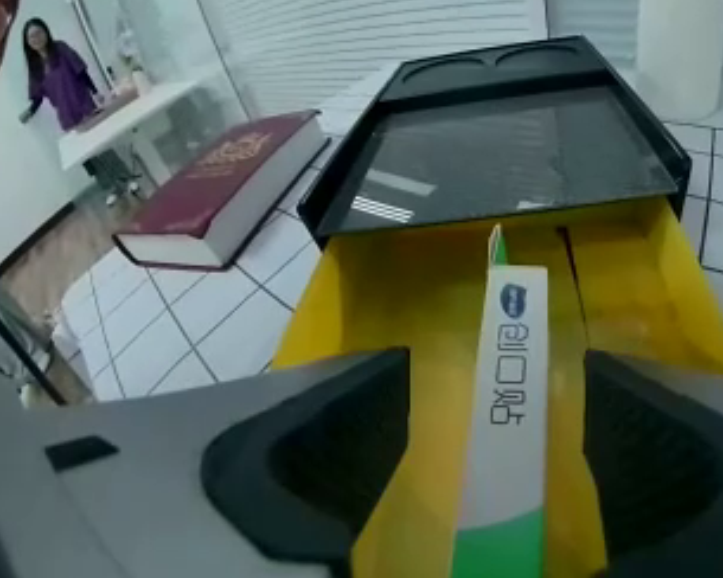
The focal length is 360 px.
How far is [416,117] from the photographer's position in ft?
0.872

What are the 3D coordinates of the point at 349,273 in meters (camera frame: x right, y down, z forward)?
(-0.007, -0.009, 0.232)

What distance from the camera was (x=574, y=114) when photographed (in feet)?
0.632

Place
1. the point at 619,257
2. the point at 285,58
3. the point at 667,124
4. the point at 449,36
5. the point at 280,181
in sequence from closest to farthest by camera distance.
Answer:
the point at 619,257
the point at 667,124
the point at 280,181
the point at 449,36
the point at 285,58

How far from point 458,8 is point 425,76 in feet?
0.971

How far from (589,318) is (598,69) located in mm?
194

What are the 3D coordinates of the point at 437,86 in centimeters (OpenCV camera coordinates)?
(5.6, -16.8, 26.5)

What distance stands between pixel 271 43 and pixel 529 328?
102.9 centimetres

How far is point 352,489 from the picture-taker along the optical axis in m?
0.097

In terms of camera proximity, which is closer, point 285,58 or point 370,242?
point 370,242

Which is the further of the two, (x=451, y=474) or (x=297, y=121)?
(x=297, y=121)

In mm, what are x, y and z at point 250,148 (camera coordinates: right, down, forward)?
(-131, -148, 392)

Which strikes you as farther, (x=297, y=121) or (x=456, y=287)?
(x=297, y=121)

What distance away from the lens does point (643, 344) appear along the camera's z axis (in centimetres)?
14.3

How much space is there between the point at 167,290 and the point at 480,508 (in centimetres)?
33.5

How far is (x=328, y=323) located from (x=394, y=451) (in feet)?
0.337

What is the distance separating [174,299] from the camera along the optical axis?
1.088 feet

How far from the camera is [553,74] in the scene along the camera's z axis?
0.697 ft

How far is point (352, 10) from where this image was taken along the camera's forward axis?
588 mm

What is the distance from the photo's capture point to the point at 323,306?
210 mm

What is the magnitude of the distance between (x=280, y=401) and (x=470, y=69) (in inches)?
12.26

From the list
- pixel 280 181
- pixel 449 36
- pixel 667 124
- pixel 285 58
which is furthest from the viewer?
pixel 285 58

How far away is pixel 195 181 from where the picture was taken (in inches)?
14.96
